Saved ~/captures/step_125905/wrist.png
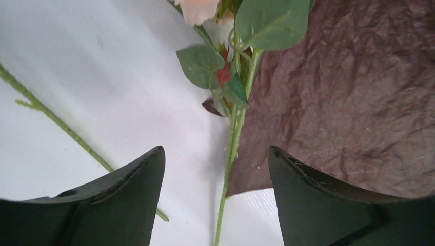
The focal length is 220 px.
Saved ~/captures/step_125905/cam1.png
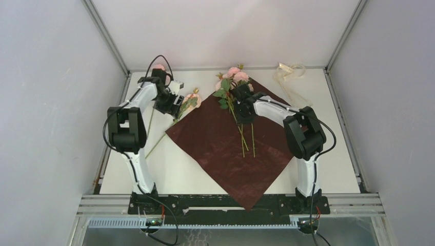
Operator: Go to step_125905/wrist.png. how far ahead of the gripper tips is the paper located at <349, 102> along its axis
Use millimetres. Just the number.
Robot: 55
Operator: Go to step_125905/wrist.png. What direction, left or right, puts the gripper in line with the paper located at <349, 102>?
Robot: right
